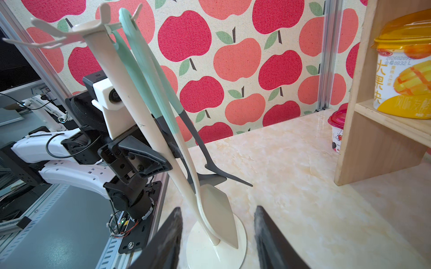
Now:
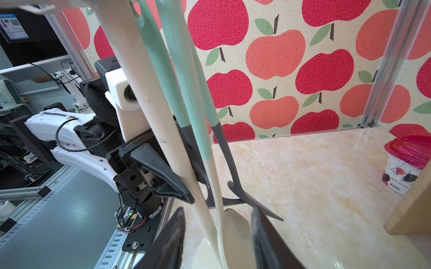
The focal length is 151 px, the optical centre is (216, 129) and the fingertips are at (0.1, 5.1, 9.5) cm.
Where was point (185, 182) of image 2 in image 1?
[164, 155]
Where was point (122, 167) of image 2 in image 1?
[112, 158]
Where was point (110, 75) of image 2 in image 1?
[97, 85]
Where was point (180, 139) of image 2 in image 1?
[156, 125]
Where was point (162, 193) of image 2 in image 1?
[147, 173]
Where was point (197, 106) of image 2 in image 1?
[162, 95]
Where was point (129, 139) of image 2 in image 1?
[115, 136]
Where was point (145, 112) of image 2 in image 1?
[127, 105]
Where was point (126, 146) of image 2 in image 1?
[114, 141]
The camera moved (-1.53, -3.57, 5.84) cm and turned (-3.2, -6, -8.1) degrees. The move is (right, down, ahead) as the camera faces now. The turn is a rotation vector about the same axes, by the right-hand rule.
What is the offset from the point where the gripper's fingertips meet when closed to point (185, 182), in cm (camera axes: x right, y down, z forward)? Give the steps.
Match in image 1: (164, 155)
Lens distortion: small
With the camera's turn undone = (164, 155) rotated by (3.2, 6, 8.1) degrees = (179, 140)
Shift in y = 140 - 182 = -42 px
Pixels from centre = 140 - 129 = 11 px
Depth = (focal length * move down - pixels from centre * move ahead) / shift = (151 * (-3.57) - 11 * 5.84) / (-42) = (-539.07 - 64.24) / (-42) = -603.31 / (-42) = 14.4 cm
Right of the camera ≈ -2.9 cm
Down from the camera ≈ 4.8 cm
Offset = (right, down, depth) - fingertips = (-2.9, 4.8, 14.4) - (0.1, 5.1, 9.5) = (-3.0, -0.3, 4.9) cm
If I closed now, would that point be between the fingertips? no
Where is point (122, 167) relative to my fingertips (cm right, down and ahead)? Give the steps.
Match in image 1: (112, 158)
Lens distortion: small
With the camera's turn undone = (112, 158) rotated by (3.2, 6, 8.1) degrees = (132, 135)
Shift in y = 135 - 167 = -32 px
Pixels from centre = 135 - 129 = 6 px
Depth = (focal length * move down - pixels from centre * move ahead) / shift = (151 * (-3.57) - 6 * 5.84) / (-32) = (-539.07 - 35.04) / (-32) = -574.11 / (-32) = 17.9 cm
Right of the camera ≈ -11.2 cm
Down from the camera ≈ 4.2 cm
Offset = (right, down, depth) - fingertips = (-11.2, 4.2, 17.9) - (0.1, 5.1, 9.5) = (-11.3, -0.9, 8.4) cm
If I closed now, would that point be between the fingertips? no
